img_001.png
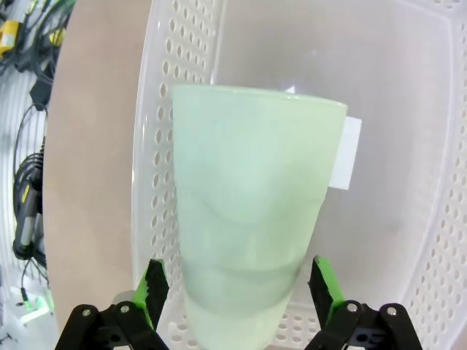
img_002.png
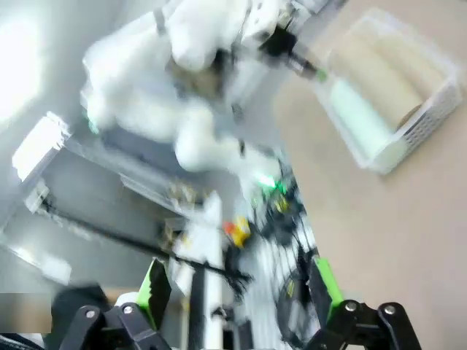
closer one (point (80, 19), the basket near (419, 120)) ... The basket near (419, 120).
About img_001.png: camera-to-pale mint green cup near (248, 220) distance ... 4 inches.
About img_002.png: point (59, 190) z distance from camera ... 108 inches.
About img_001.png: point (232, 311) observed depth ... 5 inches.
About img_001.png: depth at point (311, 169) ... 4 inches.
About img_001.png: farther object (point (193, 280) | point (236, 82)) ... Point (236, 82).
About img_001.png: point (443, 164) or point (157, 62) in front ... Point (157, 62).
